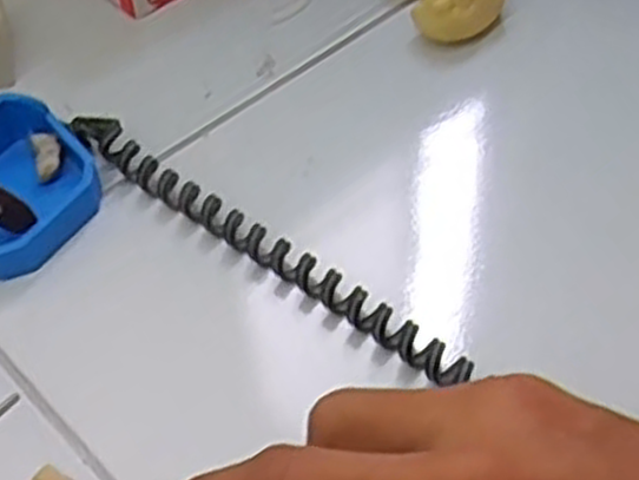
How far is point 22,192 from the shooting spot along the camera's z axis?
0.401m

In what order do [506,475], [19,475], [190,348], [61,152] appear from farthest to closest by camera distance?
[61,152] → [190,348] → [19,475] → [506,475]

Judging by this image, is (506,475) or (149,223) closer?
(506,475)

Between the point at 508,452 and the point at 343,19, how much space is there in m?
0.307

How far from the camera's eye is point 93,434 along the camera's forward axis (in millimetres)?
334

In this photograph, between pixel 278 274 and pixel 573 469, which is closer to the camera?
pixel 573 469

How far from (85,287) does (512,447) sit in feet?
0.694

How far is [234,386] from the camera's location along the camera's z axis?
345 mm

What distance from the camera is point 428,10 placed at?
17.56 inches

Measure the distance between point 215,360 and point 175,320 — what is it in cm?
2.4

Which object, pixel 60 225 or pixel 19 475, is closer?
pixel 19 475

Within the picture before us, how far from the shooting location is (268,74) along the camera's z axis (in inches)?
17.57

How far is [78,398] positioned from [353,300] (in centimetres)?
10.6

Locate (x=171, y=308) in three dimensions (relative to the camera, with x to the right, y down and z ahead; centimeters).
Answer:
(-5.7, 2.6, 36.4)

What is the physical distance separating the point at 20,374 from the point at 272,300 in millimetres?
96

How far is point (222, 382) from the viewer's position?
13.63 inches

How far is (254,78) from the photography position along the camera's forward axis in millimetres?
446

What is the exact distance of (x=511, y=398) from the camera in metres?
0.226

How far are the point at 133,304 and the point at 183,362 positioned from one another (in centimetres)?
3.4

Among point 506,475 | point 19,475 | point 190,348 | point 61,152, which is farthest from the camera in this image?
point 61,152

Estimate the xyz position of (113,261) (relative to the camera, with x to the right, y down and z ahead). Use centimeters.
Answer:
(-8.3, 0.9, 37.9)

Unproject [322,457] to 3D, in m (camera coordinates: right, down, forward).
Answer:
(0.001, 0.051, 0.223)

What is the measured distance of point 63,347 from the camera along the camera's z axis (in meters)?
0.356
